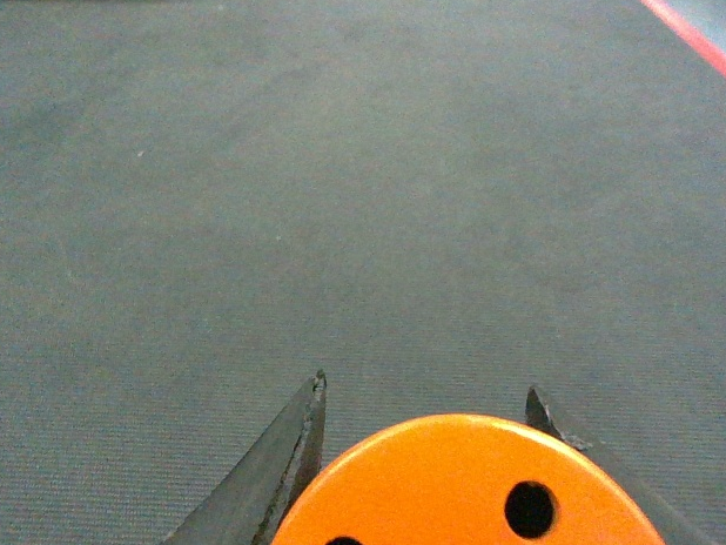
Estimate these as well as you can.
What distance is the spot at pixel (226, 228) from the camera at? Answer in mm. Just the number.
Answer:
369
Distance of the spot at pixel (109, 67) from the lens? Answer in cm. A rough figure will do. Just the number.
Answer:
59
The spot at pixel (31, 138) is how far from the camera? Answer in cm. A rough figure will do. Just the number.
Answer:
47
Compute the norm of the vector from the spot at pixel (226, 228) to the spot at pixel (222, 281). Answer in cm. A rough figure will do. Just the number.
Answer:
6
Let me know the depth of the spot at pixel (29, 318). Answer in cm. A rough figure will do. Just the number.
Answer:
31
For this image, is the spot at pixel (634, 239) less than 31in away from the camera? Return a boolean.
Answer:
true
